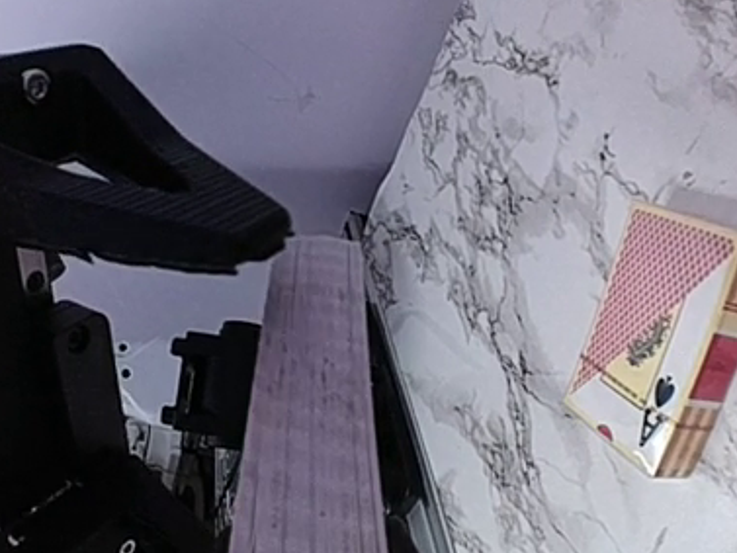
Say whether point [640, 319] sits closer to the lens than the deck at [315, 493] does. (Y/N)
N
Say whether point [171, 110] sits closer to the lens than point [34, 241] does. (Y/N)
N
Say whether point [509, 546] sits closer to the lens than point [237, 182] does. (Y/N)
N
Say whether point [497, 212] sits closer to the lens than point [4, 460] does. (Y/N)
N
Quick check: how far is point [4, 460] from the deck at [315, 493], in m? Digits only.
0.121
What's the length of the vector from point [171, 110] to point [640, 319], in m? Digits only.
0.458
